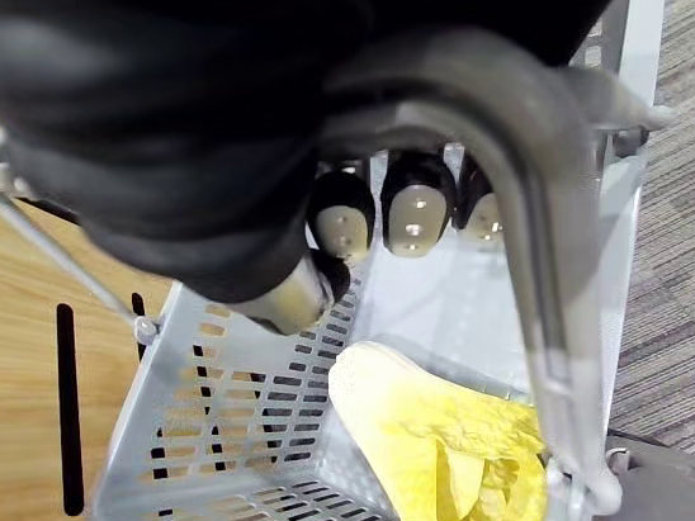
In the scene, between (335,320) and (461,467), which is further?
(335,320)

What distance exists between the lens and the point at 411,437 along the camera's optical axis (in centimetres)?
28.7

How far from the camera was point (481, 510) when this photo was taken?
0.252 meters

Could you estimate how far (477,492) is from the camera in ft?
0.835

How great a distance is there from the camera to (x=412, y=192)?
0.088m

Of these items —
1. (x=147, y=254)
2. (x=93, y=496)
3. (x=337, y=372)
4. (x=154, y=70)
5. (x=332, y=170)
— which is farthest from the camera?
(x=337, y=372)

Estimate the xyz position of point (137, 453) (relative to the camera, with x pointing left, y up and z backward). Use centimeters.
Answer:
(14.3, -13.1, -25.8)

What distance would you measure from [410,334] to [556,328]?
0.305 m

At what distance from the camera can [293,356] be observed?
355mm

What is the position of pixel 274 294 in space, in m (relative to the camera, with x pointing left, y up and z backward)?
(0.016, -0.007, -0.082)

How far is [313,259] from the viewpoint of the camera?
0.318 ft

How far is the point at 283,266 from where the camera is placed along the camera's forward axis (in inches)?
2.97

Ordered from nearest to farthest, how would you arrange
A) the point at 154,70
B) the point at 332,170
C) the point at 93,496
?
1. the point at 154,70
2. the point at 332,170
3. the point at 93,496

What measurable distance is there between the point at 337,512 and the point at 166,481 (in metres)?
0.133

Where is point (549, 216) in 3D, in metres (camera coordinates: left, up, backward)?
(-0.030, 0.007, -0.058)

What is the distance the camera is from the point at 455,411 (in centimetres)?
28.3

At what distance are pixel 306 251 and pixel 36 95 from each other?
5.1cm

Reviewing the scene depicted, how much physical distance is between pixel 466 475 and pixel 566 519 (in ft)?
0.436

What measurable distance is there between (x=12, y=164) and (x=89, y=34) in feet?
0.093

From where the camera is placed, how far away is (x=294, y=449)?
359 millimetres

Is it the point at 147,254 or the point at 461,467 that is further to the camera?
the point at 461,467

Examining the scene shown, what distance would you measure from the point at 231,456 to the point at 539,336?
0.313 metres

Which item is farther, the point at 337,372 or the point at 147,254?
the point at 337,372
